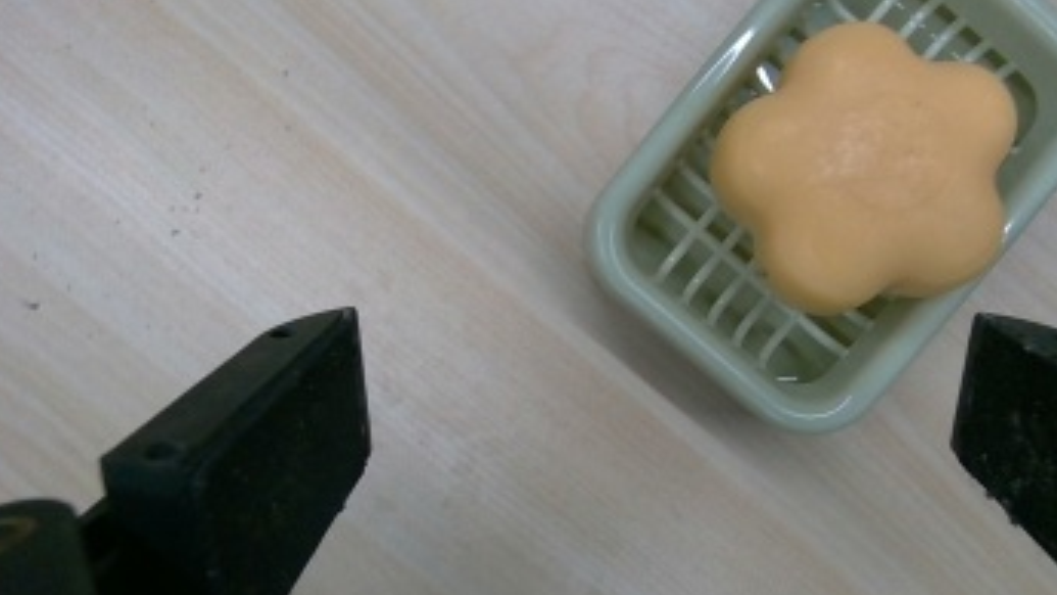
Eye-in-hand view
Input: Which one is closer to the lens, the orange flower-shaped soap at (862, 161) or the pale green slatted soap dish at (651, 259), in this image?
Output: The orange flower-shaped soap is closer to the camera.
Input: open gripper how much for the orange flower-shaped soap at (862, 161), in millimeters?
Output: Around 62 millimeters across.
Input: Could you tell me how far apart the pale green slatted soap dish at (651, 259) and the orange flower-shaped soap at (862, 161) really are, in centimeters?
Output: My estimate is 5.9 centimeters.
